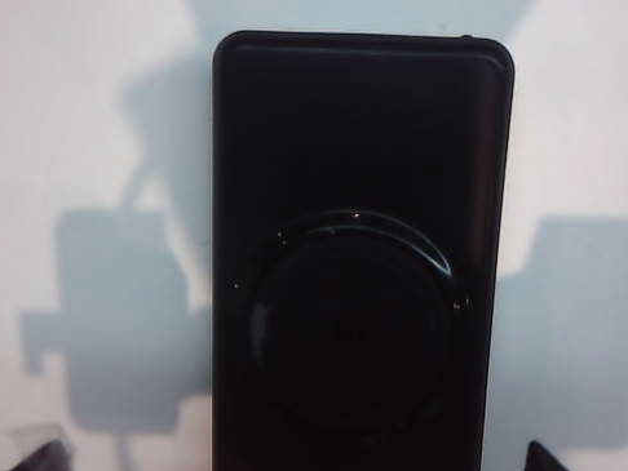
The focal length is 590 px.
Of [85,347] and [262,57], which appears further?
[85,347]

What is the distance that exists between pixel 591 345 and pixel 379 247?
0.228 ft

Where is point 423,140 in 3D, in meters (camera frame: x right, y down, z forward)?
(0.026, -0.023, 0.139)

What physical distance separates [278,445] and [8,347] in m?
0.085

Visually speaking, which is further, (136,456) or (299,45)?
(136,456)

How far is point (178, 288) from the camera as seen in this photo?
169 mm

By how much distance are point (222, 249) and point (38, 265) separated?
0.193 ft

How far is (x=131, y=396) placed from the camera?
0.577 feet

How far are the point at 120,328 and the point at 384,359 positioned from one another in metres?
0.077

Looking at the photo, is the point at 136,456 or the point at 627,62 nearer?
the point at 627,62

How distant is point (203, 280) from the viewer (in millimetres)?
167

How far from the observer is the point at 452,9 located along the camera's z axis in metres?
0.148

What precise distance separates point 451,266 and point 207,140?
0.239 feet

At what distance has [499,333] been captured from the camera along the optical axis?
16.3 centimetres

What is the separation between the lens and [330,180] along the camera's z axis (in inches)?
5.64

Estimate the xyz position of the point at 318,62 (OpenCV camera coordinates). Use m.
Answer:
(0.001, -0.041, 0.139)

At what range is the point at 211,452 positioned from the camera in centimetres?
17.7

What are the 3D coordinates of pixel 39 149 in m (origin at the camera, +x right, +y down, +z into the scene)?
(-0.075, -0.024, 0.165)

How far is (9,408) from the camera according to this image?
18.0 centimetres

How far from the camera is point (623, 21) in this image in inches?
5.70
